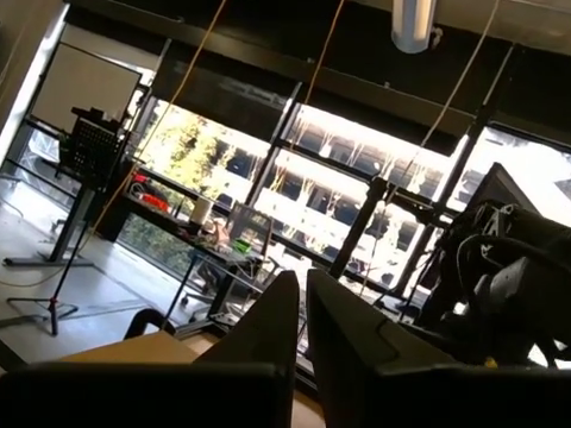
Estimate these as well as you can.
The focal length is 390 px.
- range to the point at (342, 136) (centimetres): 343.9
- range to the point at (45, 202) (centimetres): 385.9
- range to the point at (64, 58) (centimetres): 401.3
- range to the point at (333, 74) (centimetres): 334.6
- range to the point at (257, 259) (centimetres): 266.1
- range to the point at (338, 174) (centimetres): 344.2
